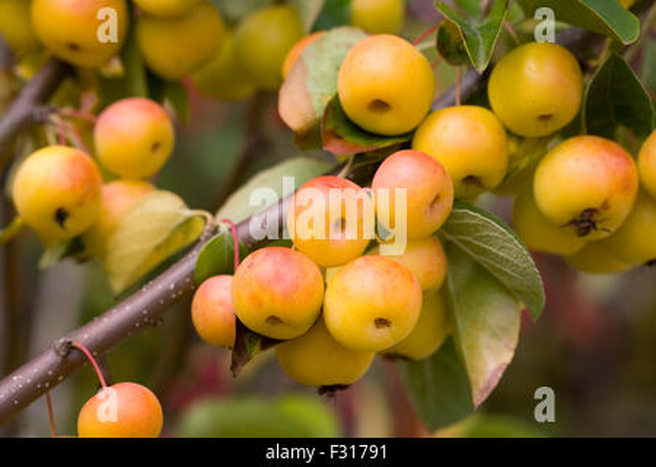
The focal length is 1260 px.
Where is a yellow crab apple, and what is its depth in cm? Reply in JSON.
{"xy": [586, 186], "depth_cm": 34.5}
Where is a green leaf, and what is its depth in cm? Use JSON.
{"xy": [480, 321], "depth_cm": 36.3}
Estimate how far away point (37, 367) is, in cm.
34.6
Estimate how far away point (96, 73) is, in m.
0.460
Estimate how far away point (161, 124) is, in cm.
41.6
